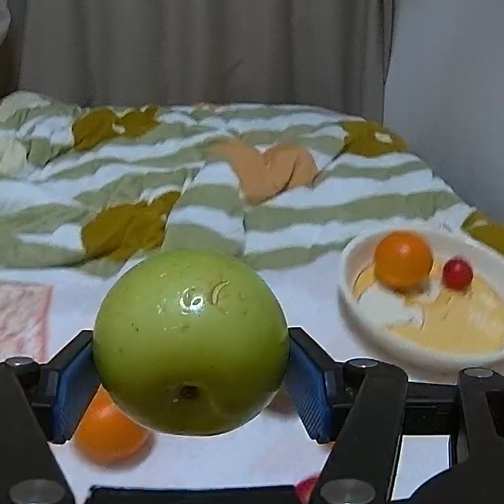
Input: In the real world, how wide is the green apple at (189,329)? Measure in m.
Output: 0.049 m
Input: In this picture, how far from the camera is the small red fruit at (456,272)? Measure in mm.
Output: 472 mm
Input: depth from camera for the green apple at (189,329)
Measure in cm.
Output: 12.1 cm
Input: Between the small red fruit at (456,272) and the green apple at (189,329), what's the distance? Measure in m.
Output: 0.438 m
